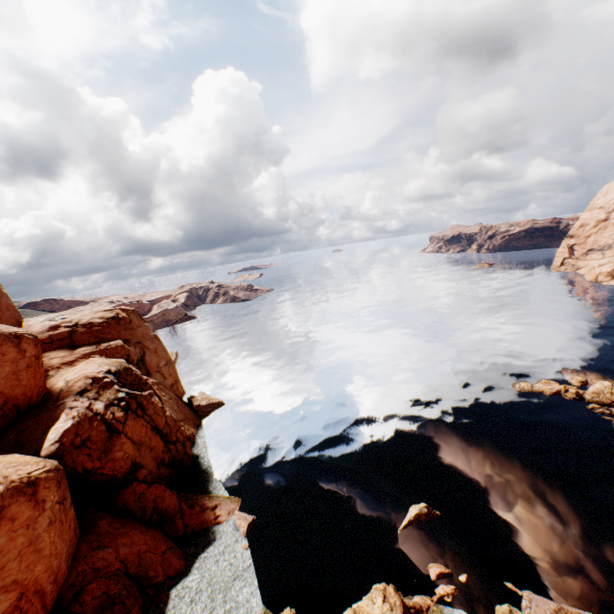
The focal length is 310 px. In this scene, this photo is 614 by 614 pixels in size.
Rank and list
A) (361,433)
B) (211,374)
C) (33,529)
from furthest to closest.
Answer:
(211,374), (361,433), (33,529)

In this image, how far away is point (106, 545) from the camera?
2353 centimetres

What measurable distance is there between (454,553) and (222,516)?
21.3 metres

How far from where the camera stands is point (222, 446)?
42.8 metres

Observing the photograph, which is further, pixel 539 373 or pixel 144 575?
pixel 539 373

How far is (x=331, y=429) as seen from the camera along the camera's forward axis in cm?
4256

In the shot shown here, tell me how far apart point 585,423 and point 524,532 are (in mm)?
18713

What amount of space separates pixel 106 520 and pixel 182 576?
773 cm

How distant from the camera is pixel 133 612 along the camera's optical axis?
21.2 meters

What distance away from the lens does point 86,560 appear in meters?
22.2

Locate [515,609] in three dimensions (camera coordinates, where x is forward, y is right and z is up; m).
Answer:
(20.55, 13.97, -20.26)

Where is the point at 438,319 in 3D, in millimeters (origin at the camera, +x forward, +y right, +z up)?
(78688, 33811, -3320)

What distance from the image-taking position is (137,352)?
166 ft

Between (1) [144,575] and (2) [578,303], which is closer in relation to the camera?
(1) [144,575]

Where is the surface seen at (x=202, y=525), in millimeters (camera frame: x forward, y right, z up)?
(29594, -10034, -21039)

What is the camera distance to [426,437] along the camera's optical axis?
37875mm

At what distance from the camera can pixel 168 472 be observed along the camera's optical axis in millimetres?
35219

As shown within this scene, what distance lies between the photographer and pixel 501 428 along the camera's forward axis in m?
37.3

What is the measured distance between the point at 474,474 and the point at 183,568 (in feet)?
93.2

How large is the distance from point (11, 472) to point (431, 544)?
31884 millimetres

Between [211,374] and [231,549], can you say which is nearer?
[231,549]

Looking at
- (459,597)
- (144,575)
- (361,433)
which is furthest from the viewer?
(361,433)

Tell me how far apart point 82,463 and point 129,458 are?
3.83 meters
